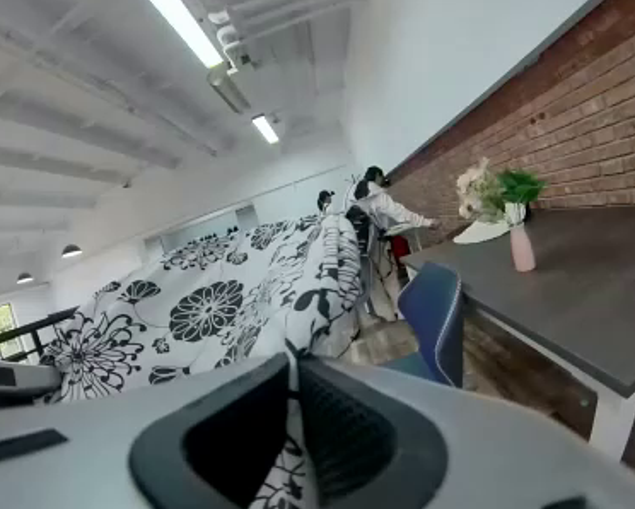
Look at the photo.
1. What's the z-distance of the spot at (173, 178) from the camera? A rough figure will do. Spell it out.
Five hundred fifty-nine centimetres.
2. What's the z-distance of the spot at (186, 204) from the camera? A rough figure will do. Spell it out.
Five hundred sixty-nine centimetres.
3. What's the z-distance of the spot at (386, 347) from the camera? A rough figure will do. Spell it out.
One hundred ninety-two centimetres.
4. What's the z-distance of the spot at (429, 70) from the camera? A rough figure will do. Spell it out.
One hundred forty-two centimetres.
5. What's the z-distance of the spot at (367, 117) from the camera? A rough figure will do. Spell it out.
Three hundred twenty centimetres.
